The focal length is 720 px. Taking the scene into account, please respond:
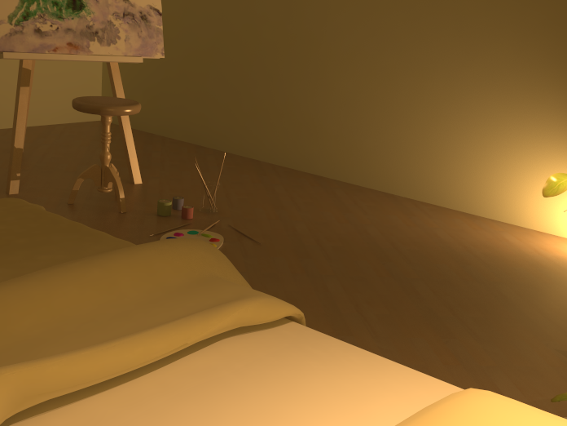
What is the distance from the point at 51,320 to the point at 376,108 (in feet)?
11.4

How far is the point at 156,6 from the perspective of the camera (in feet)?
13.9

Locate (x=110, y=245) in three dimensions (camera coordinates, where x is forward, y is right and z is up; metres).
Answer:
(1.98, -0.48, -0.09)

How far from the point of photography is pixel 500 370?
95.8 inches

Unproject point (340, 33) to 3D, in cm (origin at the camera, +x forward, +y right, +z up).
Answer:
(473, 37, 117)

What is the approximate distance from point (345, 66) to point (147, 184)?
1.52 meters

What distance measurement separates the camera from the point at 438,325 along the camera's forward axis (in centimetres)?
275

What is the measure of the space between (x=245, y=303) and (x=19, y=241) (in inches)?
28.7

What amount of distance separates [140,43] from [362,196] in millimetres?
1634

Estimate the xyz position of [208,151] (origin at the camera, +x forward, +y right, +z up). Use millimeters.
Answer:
(5447, -563, 464)

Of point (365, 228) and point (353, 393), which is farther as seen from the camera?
point (365, 228)

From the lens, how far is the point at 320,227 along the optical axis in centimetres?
383

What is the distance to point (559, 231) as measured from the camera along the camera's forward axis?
411 centimetres

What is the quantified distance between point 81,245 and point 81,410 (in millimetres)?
776

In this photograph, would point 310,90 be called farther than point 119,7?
Yes

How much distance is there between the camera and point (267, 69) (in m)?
5.13

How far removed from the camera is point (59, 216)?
2188 mm

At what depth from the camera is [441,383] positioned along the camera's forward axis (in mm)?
1497

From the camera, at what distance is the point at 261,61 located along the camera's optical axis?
16.9 ft

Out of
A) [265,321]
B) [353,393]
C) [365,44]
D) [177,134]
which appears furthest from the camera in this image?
[177,134]

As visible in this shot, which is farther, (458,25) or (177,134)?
(177,134)

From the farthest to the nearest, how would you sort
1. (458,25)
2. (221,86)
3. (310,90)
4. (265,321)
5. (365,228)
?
(221,86) → (310,90) → (458,25) → (365,228) → (265,321)

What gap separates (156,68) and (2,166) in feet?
5.80
